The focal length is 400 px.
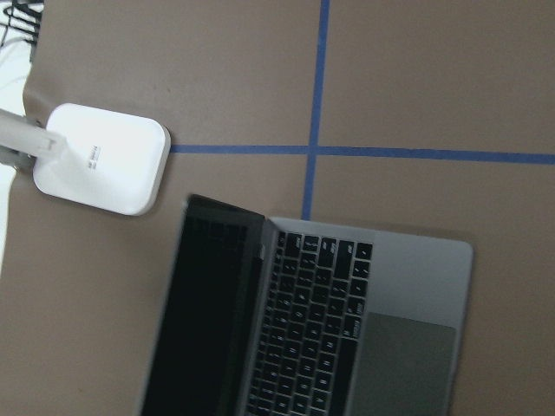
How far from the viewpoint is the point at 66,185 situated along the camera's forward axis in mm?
505

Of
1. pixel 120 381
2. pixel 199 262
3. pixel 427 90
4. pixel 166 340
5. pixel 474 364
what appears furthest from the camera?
pixel 120 381

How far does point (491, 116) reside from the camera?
404 millimetres

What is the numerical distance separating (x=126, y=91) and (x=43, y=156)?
0.424 feet

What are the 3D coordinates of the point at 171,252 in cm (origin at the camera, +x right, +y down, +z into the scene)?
(-12.6, 5.1, 47.6)

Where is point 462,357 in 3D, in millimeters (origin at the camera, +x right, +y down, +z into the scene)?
(179, 143, 388)

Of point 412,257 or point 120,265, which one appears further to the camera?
point 120,265

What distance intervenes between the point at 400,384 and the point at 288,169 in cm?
24.8

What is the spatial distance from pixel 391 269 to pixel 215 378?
0.653ft

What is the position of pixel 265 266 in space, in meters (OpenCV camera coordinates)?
(-0.013, 0.062, 0.437)

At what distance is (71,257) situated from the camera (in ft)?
1.668

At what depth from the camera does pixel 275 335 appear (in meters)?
0.427

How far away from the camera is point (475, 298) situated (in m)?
0.390

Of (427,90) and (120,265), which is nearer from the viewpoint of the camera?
(427,90)

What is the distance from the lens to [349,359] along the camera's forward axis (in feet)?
1.336

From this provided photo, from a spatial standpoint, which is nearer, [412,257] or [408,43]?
[412,257]

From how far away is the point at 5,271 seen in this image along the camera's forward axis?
53.0 centimetres

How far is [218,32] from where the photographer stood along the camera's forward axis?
48.8 centimetres

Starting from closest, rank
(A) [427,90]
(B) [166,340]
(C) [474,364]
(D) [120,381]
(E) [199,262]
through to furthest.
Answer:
(B) [166,340] < (E) [199,262] < (C) [474,364] < (A) [427,90] < (D) [120,381]

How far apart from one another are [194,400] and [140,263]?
0.208 meters

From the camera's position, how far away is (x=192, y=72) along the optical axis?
0.491 m

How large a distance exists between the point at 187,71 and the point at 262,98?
10.4 cm

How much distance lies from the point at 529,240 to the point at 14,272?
606 mm
